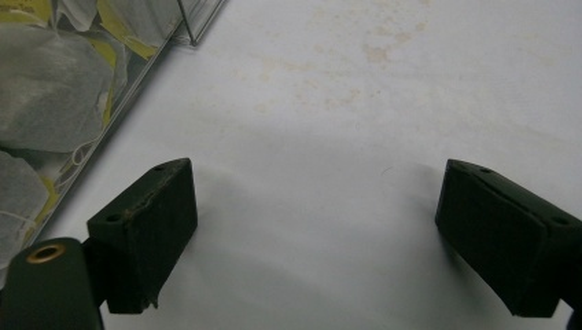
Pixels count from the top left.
**What's the camera's distance to the box at <199, 21>?**
148 mm.

**Which one is closer to the lens, point <450, 139> or point <396, 267>, in this image?**
Point <396, 267> sits closer.

**depth from camera for point <251, 255>**
It's about 99 mm away.

